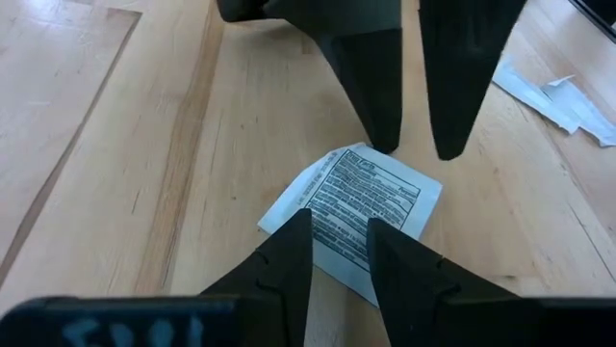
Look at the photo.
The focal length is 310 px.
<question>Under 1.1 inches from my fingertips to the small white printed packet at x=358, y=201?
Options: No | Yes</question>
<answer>Yes</answer>
